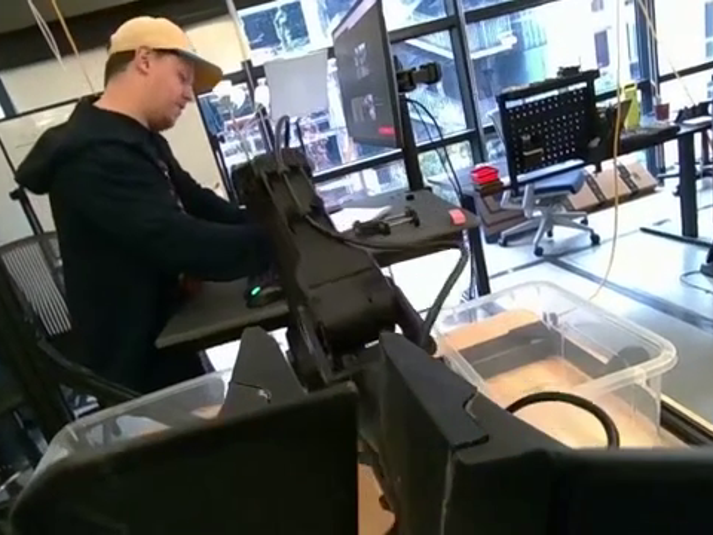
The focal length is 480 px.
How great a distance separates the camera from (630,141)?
2.583m

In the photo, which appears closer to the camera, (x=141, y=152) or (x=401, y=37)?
(x=141, y=152)

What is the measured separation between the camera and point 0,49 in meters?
2.934

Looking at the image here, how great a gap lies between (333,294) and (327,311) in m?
0.016

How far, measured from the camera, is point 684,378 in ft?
6.369

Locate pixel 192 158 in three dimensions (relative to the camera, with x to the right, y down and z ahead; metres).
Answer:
(-1.062, -0.706, 3.072)

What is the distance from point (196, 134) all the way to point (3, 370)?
5.619 feet

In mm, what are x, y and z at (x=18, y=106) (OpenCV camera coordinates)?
(-2188, -1043, 3013)

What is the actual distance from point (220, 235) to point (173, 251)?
10.7cm

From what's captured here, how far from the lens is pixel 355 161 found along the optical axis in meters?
3.657

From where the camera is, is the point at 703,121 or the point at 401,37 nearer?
the point at 703,121

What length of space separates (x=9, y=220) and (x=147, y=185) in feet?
8.268

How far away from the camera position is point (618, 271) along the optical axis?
2960 mm

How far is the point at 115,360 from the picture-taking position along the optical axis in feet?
3.604

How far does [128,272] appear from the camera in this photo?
1.072 metres

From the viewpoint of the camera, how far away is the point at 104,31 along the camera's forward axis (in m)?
3.084

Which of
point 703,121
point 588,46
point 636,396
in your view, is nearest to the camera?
point 636,396

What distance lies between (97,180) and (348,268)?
0.832 meters

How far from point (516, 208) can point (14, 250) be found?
132.08 inches

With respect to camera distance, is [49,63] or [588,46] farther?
[588,46]

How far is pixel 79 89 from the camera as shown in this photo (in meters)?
3.077

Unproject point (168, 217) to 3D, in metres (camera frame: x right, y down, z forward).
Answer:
(-0.406, -0.107, 1.023)

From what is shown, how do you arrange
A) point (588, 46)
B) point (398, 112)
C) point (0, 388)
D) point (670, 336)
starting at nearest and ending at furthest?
1. point (398, 112)
2. point (0, 388)
3. point (670, 336)
4. point (588, 46)
